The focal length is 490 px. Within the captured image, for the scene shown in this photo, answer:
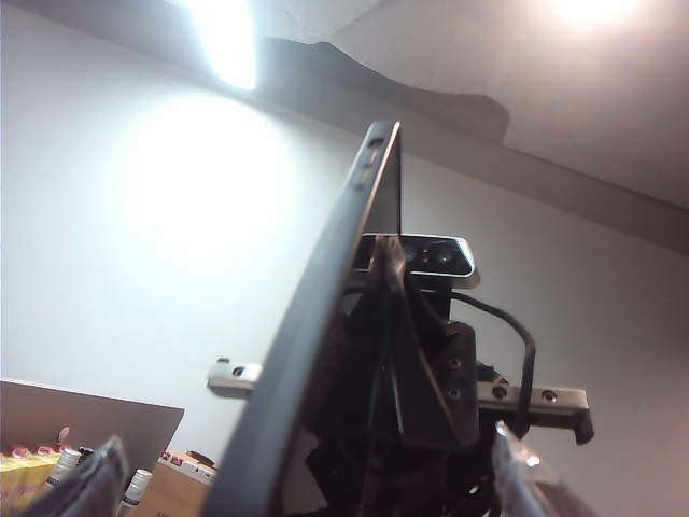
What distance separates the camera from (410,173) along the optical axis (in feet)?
7.201

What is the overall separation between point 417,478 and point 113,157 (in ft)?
8.098

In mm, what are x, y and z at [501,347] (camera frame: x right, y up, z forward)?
(623, -370, 2070)

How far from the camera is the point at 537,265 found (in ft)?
6.880

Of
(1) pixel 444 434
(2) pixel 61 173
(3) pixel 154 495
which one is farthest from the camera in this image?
(2) pixel 61 173

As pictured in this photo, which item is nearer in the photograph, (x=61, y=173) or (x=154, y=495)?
(x=154, y=495)

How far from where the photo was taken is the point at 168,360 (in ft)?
7.018

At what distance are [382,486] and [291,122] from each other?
2308 mm

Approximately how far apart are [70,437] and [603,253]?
6.660 feet

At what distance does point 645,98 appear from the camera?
1588 mm

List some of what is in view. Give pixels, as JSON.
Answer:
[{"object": "black phone", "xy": [324, 324]}]

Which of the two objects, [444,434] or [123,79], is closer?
[444,434]

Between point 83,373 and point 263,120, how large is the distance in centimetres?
140.1

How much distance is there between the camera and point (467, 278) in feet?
0.859

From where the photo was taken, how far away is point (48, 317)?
215.9 cm

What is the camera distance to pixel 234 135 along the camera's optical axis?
92.84 inches

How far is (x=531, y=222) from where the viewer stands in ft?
7.027

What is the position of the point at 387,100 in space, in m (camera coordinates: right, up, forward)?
(0.151, 0.720, 2.213)
